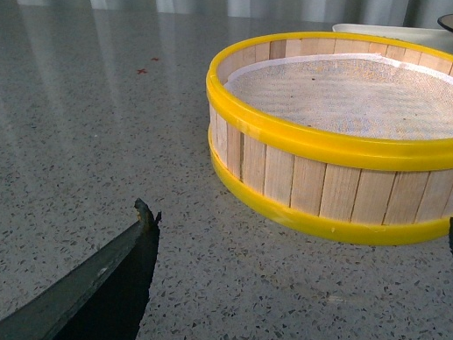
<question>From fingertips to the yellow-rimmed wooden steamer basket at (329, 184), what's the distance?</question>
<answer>Measured at the fingertips, my distance to the yellow-rimmed wooden steamer basket is 8.5 centimeters.</answer>
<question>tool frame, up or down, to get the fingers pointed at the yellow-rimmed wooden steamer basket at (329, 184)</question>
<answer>In the gripper's frame, pointing straight at the yellow-rimmed wooden steamer basket at (329, 184) requires the gripper to move down.</answer>
